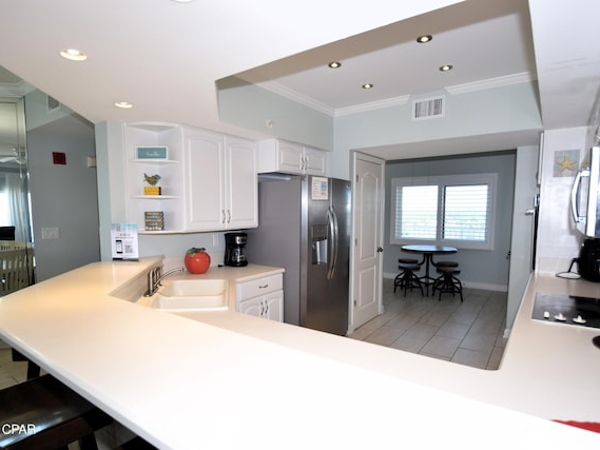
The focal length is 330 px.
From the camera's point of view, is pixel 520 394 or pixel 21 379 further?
pixel 21 379

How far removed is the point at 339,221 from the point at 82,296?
7.84ft

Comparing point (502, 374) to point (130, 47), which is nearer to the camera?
point (502, 374)

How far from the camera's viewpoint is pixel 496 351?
3416 millimetres

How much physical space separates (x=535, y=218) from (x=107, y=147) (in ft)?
12.5

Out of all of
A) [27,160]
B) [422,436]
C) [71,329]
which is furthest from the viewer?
[27,160]

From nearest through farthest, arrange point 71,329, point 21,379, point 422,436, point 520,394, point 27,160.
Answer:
point 422,436
point 520,394
point 71,329
point 21,379
point 27,160

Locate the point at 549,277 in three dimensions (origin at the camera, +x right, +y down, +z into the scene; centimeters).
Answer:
(196, 41, 259)

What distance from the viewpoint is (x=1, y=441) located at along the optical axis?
1025 millimetres

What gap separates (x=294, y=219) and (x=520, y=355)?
6.93 feet

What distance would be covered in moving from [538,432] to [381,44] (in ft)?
7.48

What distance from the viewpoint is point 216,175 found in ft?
9.68

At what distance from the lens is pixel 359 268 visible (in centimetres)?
393

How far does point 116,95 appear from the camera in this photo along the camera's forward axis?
1.99m

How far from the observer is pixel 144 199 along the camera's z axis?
281cm

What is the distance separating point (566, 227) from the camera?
8.76ft

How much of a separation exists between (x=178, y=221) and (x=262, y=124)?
1118 millimetres

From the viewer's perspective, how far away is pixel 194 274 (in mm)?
2988

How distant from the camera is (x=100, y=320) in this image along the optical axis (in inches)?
50.2

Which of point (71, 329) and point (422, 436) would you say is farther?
point (71, 329)

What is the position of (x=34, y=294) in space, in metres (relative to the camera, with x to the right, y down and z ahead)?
(-1.35, 0.35, 1.65)

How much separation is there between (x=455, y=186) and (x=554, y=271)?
3.70 meters

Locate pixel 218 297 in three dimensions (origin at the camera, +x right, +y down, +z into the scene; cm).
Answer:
(-56, 50, 228)
